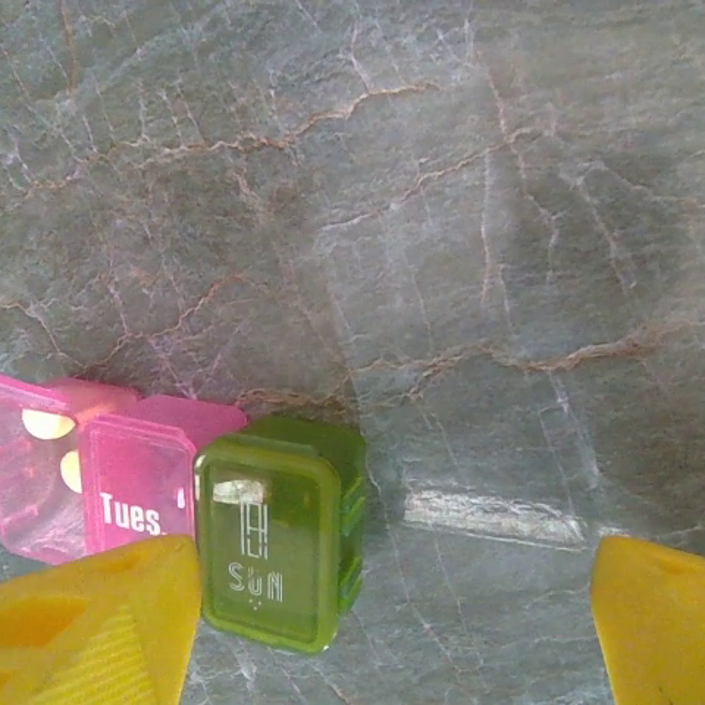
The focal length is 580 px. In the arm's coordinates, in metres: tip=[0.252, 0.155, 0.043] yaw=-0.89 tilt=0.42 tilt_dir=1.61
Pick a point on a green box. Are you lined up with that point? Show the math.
Green box: at (279, 536)
Where the gripper would land: (442, 489)
Error right in the picture ≈ -0.024 m
Error up in the picture ≈ -0.003 m
Picture right, in the arm's axes = (cos(yaw), sin(yaw)) = (cos(-0.89), sin(-0.89)) = (0.629, -0.777)
Picture up, in the arm's axes = (-sin(yaw), cos(yaw)) = (0.777, 0.629)
Move = error right × picture right + error up × picture up = -0.024 × (0.629, -0.777) + (-0.003) × (0.777, 0.629) = (-0.017, 0.017) m
Goal = tip + move = (0.252, 0.155) + (-0.017, 0.017) = (0.235, 0.172) m
Distance to move = √((-0.017)² + 0.017²) = 0.024 m
Lined up (within 0.02 m)? 0.024 ≥ 0.02, so no
